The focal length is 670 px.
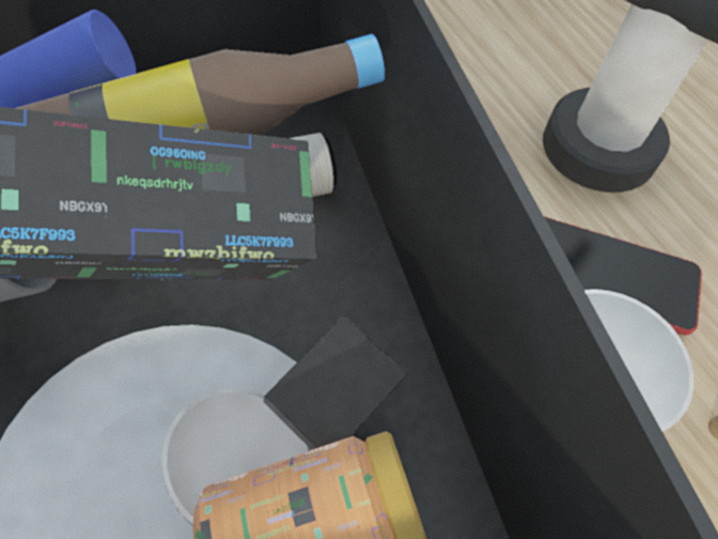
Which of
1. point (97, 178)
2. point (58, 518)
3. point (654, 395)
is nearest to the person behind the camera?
point (97, 178)

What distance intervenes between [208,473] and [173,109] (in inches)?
9.24

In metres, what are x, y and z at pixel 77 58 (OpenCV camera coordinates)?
(-0.172, -0.129, 0.400)

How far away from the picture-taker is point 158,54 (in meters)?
0.631

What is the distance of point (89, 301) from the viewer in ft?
1.748

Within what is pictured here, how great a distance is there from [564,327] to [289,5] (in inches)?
17.56

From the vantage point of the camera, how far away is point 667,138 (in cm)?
63.0

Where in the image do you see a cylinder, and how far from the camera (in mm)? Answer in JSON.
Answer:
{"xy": [59, 63], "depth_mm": 402}

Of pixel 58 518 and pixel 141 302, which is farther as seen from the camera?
pixel 141 302

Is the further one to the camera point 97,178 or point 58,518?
point 58,518

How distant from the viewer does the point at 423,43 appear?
16.46 inches

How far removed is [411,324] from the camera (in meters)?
0.544

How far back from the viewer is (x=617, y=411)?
298 millimetres

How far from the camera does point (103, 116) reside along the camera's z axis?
38.5cm

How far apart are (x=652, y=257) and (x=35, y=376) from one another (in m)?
0.516

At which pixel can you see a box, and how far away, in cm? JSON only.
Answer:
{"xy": [334, 386], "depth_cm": 42.1}

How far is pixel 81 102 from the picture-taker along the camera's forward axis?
15.25 inches

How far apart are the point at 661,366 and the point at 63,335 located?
1.523 ft

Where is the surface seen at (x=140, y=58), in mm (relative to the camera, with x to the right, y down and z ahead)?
(-209, -202, 629)
